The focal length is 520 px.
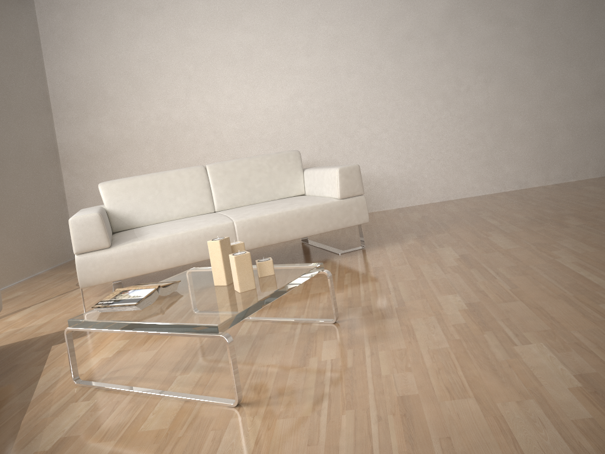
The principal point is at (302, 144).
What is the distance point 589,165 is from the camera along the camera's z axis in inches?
195

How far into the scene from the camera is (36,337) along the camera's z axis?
267 centimetres

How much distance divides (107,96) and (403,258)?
367cm

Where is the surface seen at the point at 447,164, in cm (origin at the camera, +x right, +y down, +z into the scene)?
(142, 19, 506)

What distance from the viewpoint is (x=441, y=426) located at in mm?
1286

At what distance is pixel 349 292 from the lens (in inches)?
101

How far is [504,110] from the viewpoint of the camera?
16.4 feet

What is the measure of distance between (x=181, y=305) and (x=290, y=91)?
3.52 m

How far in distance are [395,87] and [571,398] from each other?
13.1 ft

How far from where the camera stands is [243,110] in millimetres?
5237

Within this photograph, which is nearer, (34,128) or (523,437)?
(523,437)

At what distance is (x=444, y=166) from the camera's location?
16.6 ft

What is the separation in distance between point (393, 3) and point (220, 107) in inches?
79.0

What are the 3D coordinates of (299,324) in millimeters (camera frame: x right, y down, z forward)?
(-14, 769, 2210)

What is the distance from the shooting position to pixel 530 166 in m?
4.99

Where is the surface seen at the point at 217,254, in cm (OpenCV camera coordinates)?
(-34, 44, 207)

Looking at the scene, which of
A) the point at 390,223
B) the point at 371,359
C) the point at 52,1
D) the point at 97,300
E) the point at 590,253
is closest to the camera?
the point at 371,359

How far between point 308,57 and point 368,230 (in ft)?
6.28

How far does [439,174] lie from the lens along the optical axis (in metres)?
5.07

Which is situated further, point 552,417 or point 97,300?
point 97,300

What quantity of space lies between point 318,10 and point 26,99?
2.97 m

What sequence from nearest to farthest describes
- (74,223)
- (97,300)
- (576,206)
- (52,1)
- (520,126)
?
(74,223) < (97,300) < (576,206) < (520,126) < (52,1)

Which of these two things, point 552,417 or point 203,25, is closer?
point 552,417
